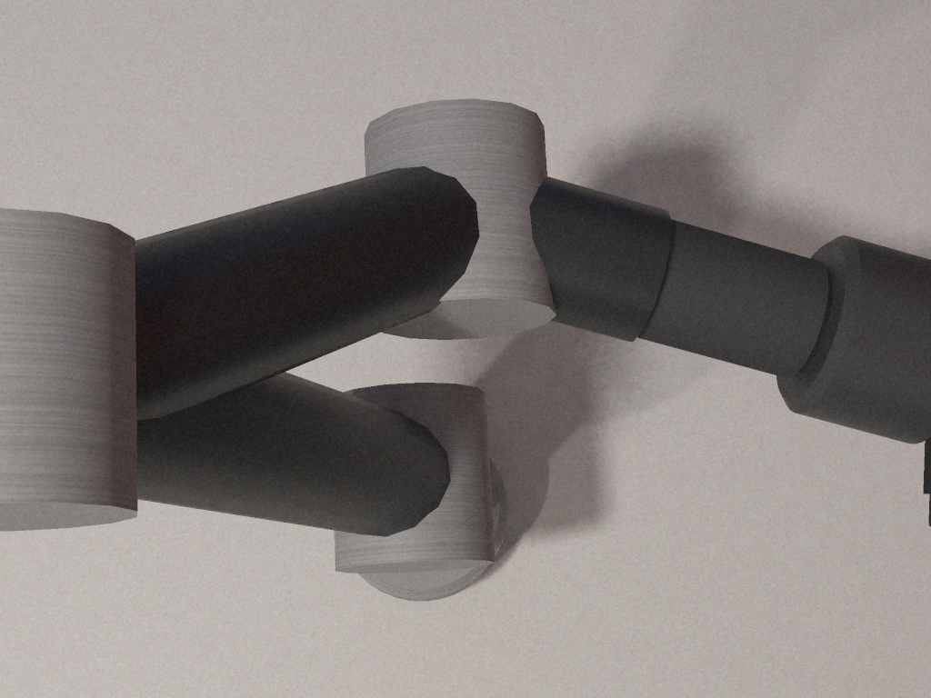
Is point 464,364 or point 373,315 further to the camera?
point 464,364

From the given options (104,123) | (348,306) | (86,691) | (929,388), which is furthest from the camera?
(104,123)

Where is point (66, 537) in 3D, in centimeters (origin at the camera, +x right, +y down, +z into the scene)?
(-19.7, 9.3, 77.6)

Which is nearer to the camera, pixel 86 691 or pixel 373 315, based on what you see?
pixel 373 315

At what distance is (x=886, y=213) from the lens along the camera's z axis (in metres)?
0.810

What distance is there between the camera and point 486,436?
0.638 m

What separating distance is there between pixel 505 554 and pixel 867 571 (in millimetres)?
178

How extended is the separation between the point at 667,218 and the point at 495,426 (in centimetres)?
25.9

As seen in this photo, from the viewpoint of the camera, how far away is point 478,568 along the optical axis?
2.428ft

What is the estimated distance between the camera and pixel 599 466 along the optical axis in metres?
0.783

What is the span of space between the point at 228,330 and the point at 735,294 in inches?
7.85

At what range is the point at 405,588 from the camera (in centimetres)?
73.7

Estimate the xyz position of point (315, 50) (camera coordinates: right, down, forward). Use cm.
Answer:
(-7.9, -15.7, 82.8)

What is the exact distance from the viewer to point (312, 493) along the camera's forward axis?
0.511m

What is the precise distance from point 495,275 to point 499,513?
9.73 inches

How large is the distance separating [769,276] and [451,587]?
0.261m

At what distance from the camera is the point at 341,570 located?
2.059 feet

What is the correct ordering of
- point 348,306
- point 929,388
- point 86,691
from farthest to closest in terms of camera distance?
1. point 86,691
2. point 929,388
3. point 348,306

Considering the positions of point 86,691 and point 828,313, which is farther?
point 86,691

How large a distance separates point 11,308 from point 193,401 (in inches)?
2.78

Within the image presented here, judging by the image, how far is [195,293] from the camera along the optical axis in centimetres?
41.4

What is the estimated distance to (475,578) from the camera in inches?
29.19

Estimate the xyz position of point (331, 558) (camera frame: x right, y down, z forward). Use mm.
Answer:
(-66, 103, 774)
